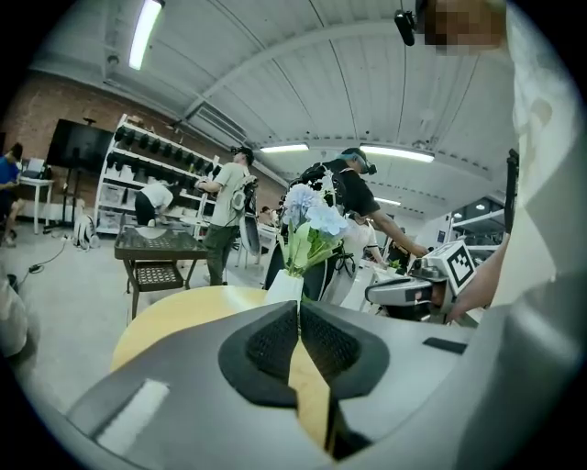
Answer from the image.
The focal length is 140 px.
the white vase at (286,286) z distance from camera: 24 cm.
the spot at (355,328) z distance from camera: 6 cm.
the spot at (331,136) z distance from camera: 233 cm.
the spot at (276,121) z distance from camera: 228 cm.
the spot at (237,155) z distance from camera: 139 cm.
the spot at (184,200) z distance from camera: 234 cm.
